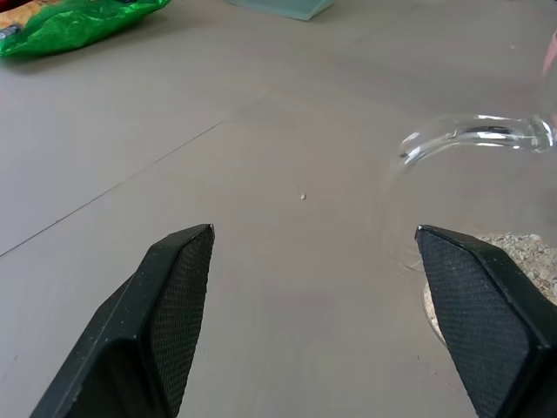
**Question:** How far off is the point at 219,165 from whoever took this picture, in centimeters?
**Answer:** 22.0

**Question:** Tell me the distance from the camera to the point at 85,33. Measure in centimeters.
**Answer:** 33.0

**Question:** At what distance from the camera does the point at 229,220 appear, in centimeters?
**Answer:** 18.7

